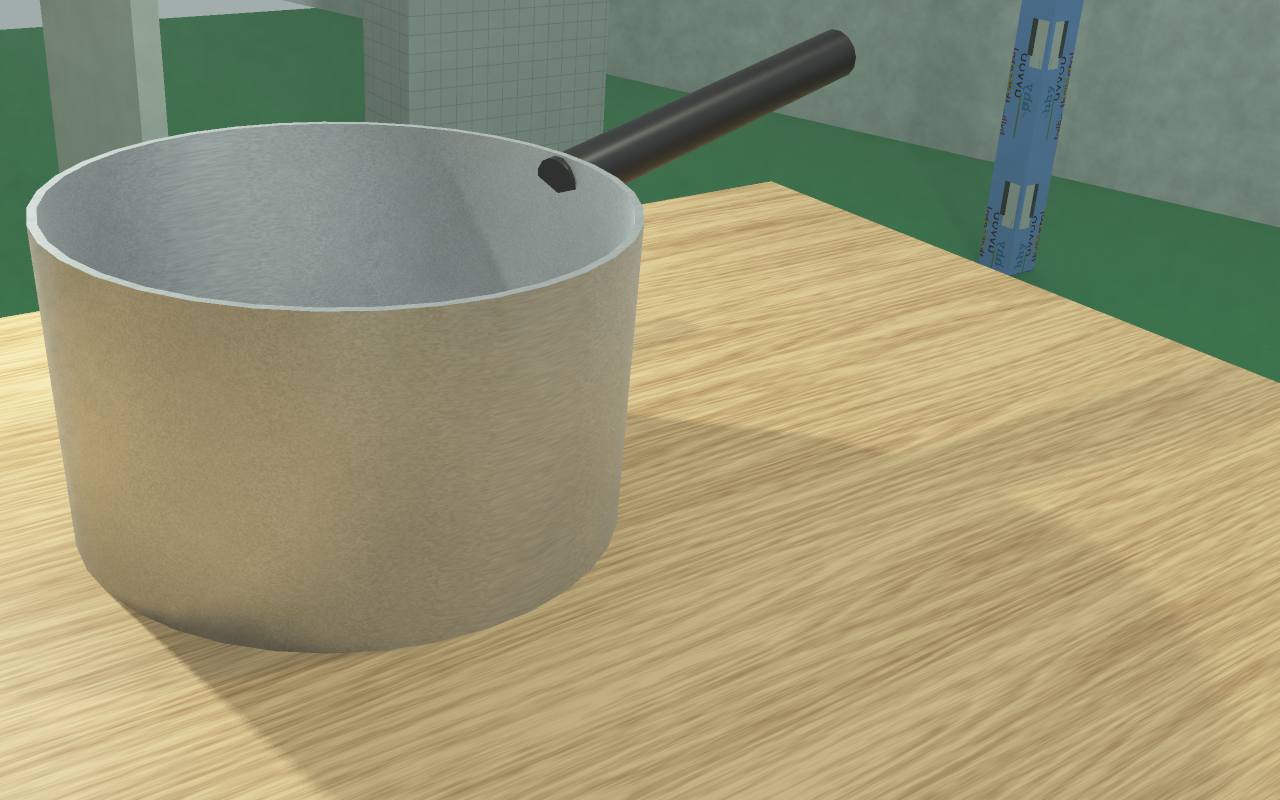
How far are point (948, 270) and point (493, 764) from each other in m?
0.48

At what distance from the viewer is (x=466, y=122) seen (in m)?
3.10

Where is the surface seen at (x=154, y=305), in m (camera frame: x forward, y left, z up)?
(0.405, 0.135, 0.026)

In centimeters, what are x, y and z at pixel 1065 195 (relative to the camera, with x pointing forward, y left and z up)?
(350.8, -102.4, 49.2)

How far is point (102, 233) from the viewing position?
0.52m

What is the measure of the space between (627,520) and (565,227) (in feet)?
0.38

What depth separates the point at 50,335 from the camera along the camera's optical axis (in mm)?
449

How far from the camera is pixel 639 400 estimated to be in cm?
62.9

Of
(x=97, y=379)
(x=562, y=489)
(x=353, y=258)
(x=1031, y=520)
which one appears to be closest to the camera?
(x=97, y=379)

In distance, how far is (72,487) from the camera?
0.47 meters

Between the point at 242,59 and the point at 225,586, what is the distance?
4110 millimetres

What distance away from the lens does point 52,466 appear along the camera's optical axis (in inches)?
21.51

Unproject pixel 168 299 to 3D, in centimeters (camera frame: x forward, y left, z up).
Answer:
(40.3, 13.0, 2.8)

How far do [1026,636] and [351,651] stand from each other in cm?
21.9

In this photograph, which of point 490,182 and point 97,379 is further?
point 490,182

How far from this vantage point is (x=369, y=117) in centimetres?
315.0

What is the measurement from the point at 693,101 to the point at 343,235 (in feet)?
0.50

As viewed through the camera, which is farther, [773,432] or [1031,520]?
[773,432]

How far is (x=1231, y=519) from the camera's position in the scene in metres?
0.56

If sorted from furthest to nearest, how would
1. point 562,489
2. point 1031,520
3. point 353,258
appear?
point 353,258 > point 1031,520 > point 562,489

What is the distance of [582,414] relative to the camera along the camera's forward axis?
46.4 centimetres

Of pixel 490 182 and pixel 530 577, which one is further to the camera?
pixel 490 182

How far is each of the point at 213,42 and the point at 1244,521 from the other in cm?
433.7
